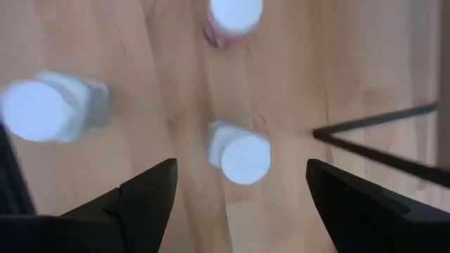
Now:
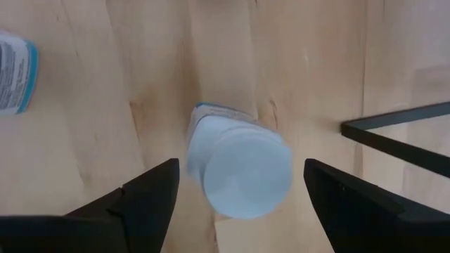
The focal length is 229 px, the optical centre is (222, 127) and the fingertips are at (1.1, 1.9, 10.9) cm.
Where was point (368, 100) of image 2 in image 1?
[332, 113]
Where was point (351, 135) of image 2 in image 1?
[323, 138]
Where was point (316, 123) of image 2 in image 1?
[294, 131]
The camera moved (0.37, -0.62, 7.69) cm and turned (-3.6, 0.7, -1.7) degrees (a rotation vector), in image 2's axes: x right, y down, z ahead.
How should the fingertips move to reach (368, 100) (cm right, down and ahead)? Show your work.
Same point in image 1: (332, 113)
Lens distortion: small
Corrected for the turn = (332, 113) rotated by (3.6, -0.7, 1.7) degrees = (330, 102)
Disparity in x = 330 - 368 = -38 px
Pixels from centre = 330 - 222 = 108 px
Depth = (focal length · move right - pixels from centre · move ahead) / disparity = (229 · 0.37 - 108 · 7.69) / (-38) = (84.73 - 830.52) / (-38) = -745.79 / (-38) = 19.6 cm
Right of the camera = (x - centre x) · depth / focal length = (368 - 222) · 19.6 / 229 = 12.5 cm
Down from the camera = (y - centre y) · depth / focal length = (100 - 127) · 19.6 / 229 = -2.3 cm
Offset = (right, down, depth) - fingertips = (12.5, -2.3, 19.6) - (1.1, 1.9, 10.9) = (11.4, -4.2, 8.7) cm
If I closed now, would that point be between the fingertips? no
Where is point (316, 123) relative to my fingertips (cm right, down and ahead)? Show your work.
Same point in image 1: (294, 131)
Lens distortion: small
Corrected for the turn = (294, 131) rotated by (3.6, -0.7, 1.7) degrees = (291, 119)
Disparity in x = 291 - 316 = -25 px
Pixels from centre = 291 - 222 = 69 px
Depth = (focal length · move right - pixels from centre · move ahead) / disparity = (229 · 0.37 - 69 · 7.69) / (-25) = (84.73 - 530.61) / (-25) = -445.88 / (-25) = 17.8 cm
Right of the camera = (x - centre x) · depth / focal length = (316 - 222) · 17.8 / 229 = 7.3 cm
Down from the camera = (y - centre y) · depth / focal length = (123 - 127) · 17.8 / 229 = -0.3 cm
Offset = (right, down, depth) - fingertips = (7.3, -0.3, 17.8) - (1.1, 1.9, 10.9) = (6.2, -2.2, 6.9) cm
If I closed now, would that point be between the fingertips? no
